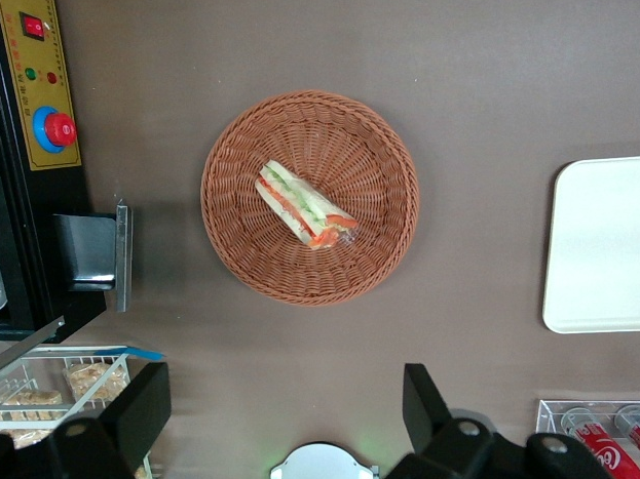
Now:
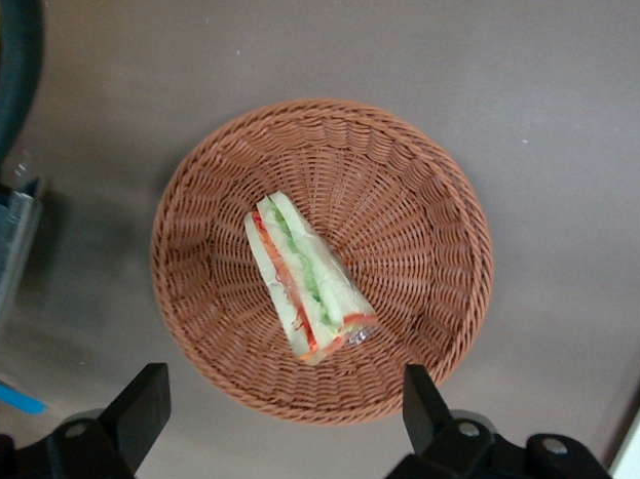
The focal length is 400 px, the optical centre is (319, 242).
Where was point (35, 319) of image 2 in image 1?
[140, 296]
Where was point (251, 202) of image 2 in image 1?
[255, 173]
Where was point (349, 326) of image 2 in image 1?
[332, 221]
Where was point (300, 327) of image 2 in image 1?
[304, 229]
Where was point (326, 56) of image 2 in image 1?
[274, 66]
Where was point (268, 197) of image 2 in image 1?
[265, 165]
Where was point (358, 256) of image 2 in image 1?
[332, 186]
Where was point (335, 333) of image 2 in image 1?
[323, 226]
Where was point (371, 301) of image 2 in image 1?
[350, 213]
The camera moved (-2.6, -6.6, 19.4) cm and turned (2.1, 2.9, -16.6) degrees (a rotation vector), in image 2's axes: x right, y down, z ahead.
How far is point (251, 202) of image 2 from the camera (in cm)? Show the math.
Same point in image 1: (255, 173)
Lens distortion: small
Corrected for the turn = (255, 173) rotated by (-2.1, -2.9, 16.6) degrees = (255, 169)
Parallax in y = 169 - 202 = -33 px
Pixels from centre = 169 - 242 = -73 px
Depth = (focal length · move down - pixels from centre · move ahead) / parallax = (400 · (-6.6) - (-73) · 19.4) / (-33) = (-2640 - (-1416.2)) / (-33) = -1223.8 / (-33) = 37.1 cm
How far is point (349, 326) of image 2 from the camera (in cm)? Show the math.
Same point in image 1: (332, 221)
Lens distortion: small
Corrected for the turn = (332, 221) rotated by (-2.1, -2.9, 16.6) degrees = (315, 237)
Parallax in y = 237 - 326 = -89 px
Pixels from centre = 237 - 242 = -5 px
Depth = (focal length · move down - pixels from centre · move ahead) / parallax = (400 · (-6.6) - (-5) · 19.4) / (-89) = (-2640 - (-97)) / (-89) = -2543 / (-89) = 28.6 cm
